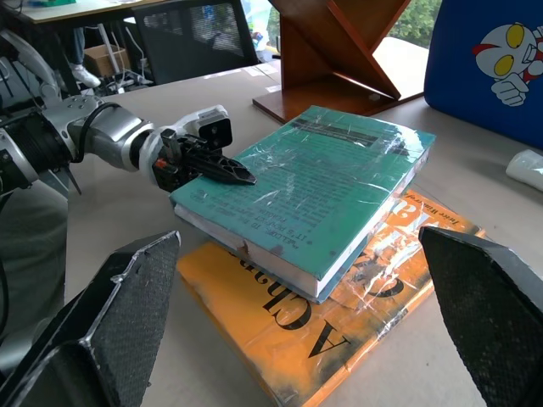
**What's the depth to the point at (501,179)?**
The depth is 35.2 cm.

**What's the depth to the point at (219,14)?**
The depth is 102.6 cm.

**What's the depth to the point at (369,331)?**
The depth is 21.7 cm.

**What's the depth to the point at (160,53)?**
The depth is 95.1 cm.

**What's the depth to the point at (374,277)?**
The depth is 24.6 cm.

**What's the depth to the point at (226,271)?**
The depth is 26.0 cm.

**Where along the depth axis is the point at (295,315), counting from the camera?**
Roughly 22.7 cm from the viewpoint.

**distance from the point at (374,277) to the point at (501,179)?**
They're about 21.6 cm apart.

